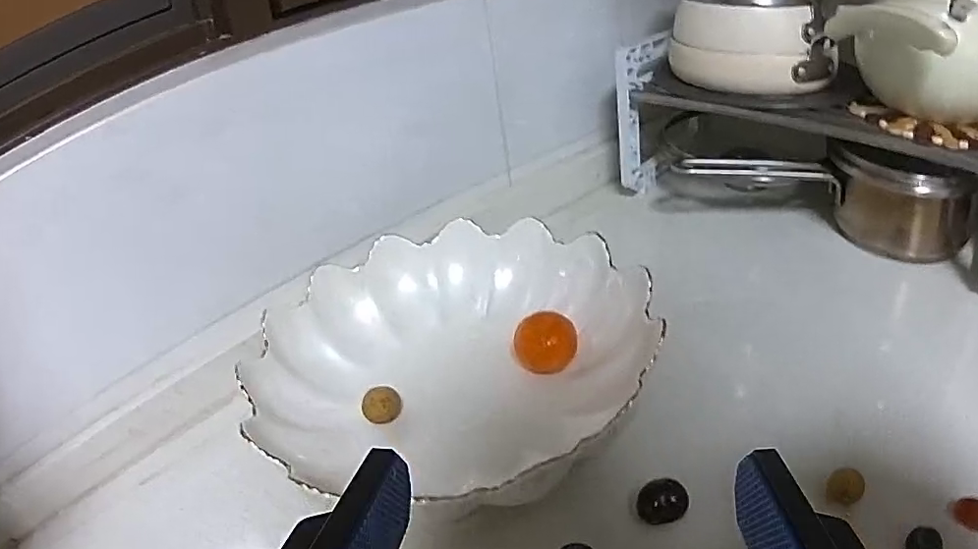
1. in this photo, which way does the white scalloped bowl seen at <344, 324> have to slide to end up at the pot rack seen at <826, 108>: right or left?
Right
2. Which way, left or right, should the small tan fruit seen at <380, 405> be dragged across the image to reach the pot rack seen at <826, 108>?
Right
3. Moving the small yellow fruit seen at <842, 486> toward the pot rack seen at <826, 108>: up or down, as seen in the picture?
Up
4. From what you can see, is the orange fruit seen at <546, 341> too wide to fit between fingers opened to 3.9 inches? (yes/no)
No
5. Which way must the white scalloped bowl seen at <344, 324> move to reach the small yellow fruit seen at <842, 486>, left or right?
Right
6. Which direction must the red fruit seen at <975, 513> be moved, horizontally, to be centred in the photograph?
Left
